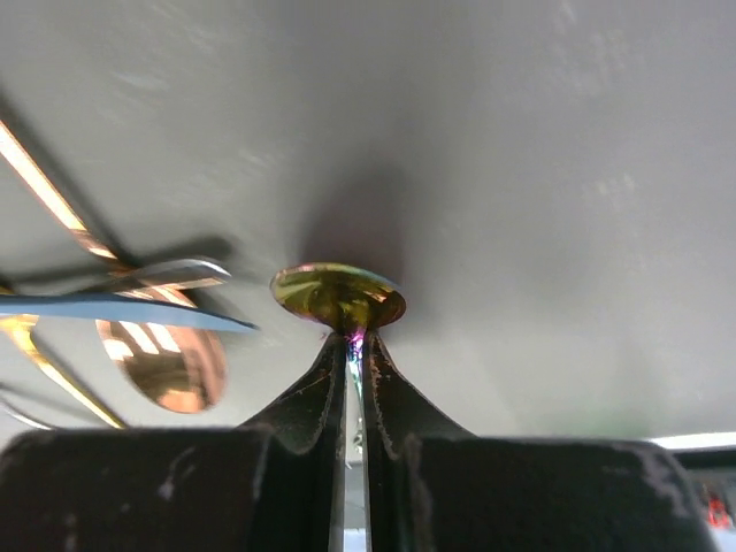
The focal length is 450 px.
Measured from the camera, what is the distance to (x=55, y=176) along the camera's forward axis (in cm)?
10.6

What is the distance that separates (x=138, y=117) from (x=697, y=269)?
5.28 inches

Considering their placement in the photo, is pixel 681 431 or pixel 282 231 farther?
pixel 681 431

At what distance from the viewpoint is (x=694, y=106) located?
8.0 cm

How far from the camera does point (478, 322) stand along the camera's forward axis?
135 mm

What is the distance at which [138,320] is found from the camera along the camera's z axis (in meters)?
0.126

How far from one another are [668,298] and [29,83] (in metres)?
0.157

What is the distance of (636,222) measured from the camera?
10.1 cm

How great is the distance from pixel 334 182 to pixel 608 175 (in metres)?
0.058

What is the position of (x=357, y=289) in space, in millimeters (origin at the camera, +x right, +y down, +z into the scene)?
(-3, 3, 123)

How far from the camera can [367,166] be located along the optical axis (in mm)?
97

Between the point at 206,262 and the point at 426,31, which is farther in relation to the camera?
the point at 206,262

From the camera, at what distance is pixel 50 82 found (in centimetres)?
8.8

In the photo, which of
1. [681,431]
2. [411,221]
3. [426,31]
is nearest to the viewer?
[426,31]

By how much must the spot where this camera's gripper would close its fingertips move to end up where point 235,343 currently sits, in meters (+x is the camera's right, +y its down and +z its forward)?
(-0.042, 0.002, 0.006)

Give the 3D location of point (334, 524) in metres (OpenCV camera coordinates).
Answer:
(-0.005, 0.034, 0.062)

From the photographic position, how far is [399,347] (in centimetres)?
14.9

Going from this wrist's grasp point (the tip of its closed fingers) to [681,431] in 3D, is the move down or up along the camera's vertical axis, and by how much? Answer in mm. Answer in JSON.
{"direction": "down", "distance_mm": 40}

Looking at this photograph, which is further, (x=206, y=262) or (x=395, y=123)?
(x=206, y=262)

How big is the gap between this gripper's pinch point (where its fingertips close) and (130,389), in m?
0.111

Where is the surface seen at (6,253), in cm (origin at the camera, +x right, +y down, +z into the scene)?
(-10.5, -0.8, 12.9)

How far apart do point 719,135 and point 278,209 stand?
0.092m

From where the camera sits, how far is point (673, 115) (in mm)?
82

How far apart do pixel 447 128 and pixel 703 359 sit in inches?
4.55

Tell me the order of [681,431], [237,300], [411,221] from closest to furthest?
[411,221]
[237,300]
[681,431]

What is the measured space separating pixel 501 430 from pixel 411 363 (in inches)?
2.54

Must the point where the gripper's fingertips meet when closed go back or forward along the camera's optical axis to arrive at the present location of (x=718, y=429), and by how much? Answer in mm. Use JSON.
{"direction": "forward", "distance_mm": 24}
